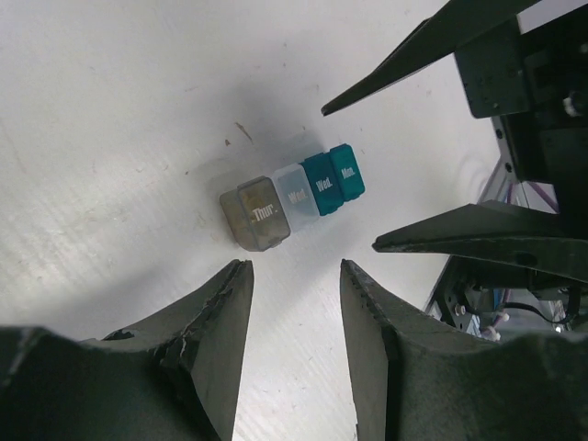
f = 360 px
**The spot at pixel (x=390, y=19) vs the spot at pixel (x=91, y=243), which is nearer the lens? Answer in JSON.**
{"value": "spot at pixel (x=91, y=243)"}

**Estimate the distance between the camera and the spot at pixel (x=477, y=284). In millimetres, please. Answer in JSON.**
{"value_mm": 430}

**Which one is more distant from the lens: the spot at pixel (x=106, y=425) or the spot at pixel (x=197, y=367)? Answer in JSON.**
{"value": "spot at pixel (x=197, y=367)"}

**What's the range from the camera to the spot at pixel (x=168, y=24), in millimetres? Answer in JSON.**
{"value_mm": 204}

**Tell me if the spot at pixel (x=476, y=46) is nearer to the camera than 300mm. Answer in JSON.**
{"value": true}

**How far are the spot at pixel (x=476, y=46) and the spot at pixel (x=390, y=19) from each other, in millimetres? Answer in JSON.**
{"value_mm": 247}

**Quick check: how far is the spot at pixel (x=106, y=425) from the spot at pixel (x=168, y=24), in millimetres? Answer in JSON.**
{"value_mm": 216}

